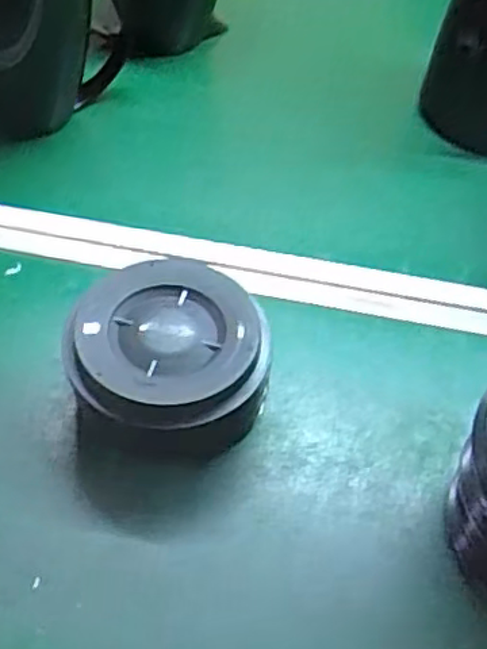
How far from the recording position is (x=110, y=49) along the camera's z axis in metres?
0.79

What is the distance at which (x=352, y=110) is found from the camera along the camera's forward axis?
758mm

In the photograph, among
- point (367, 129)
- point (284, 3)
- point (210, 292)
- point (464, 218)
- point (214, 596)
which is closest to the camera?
point (214, 596)

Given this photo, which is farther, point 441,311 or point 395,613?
point 441,311

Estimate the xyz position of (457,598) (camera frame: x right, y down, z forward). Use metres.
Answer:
(0.120, 0.154, 0.431)

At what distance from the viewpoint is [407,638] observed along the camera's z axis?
1.360 feet

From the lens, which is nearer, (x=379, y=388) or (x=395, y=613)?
(x=395, y=613)

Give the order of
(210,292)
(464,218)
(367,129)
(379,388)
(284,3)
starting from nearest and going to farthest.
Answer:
(210,292) < (379,388) < (464,218) < (367,129) < (284,3)

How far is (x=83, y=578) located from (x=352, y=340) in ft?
0.82

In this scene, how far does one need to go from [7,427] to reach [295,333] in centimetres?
20.7

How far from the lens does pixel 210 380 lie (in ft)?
1.43

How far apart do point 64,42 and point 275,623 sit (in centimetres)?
46.4

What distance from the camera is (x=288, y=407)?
1.660ft

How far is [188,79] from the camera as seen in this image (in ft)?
2.52

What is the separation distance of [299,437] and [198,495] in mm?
77

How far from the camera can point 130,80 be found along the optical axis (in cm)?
75.0

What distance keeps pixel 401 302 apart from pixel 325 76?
30.9 centimetres

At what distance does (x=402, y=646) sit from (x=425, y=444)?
0.438ft

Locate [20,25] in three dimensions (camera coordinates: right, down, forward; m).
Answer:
(-0.172, -0.230, 0.604)

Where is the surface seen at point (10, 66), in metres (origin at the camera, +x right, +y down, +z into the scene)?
(-0.193, -0.211, 0.641)

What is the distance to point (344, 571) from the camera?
43.5 centimetres

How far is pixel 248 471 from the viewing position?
1.548 feet

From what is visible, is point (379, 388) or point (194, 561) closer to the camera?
point (194, 561)
